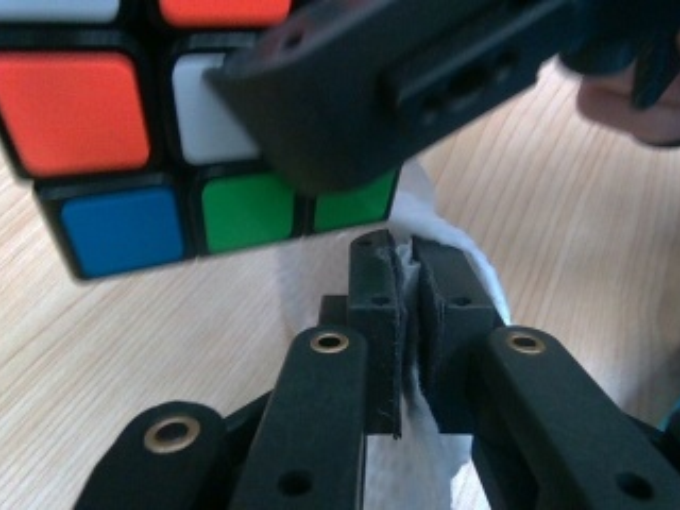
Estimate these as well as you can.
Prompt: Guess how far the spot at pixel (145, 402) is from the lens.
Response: That's 6.4 inches.

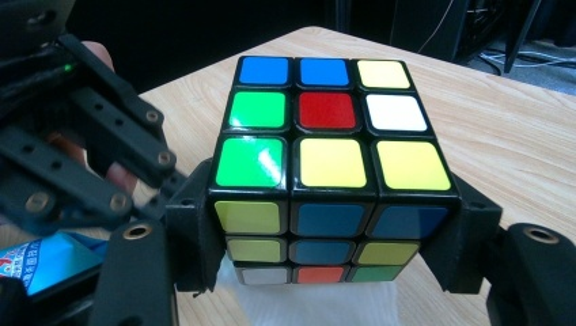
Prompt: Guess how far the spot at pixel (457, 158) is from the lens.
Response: That's 10.0 inches.

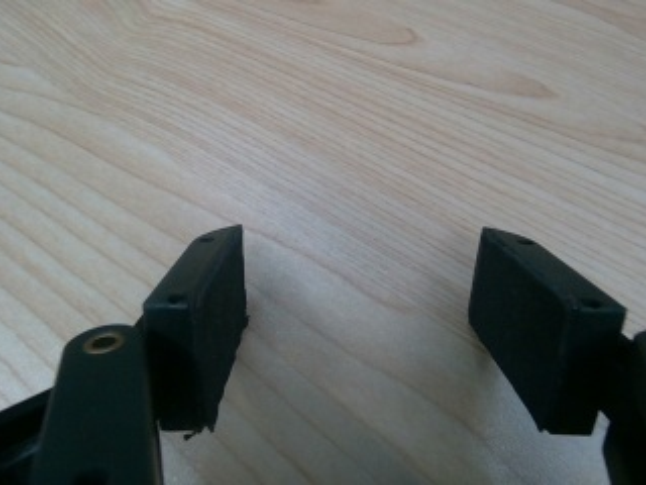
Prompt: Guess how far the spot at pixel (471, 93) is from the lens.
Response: That's 5.8 inches.

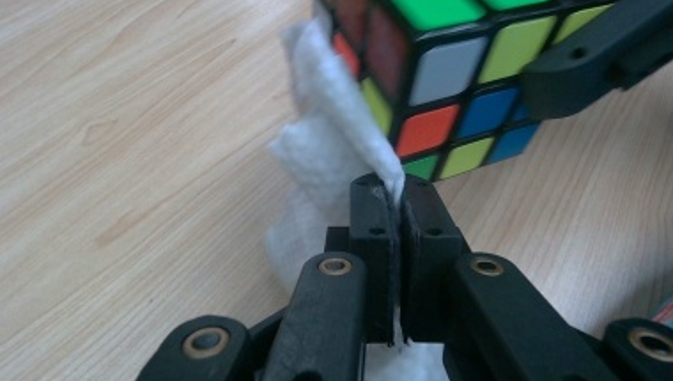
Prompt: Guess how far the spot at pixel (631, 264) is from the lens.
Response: That's 6.9 inches.

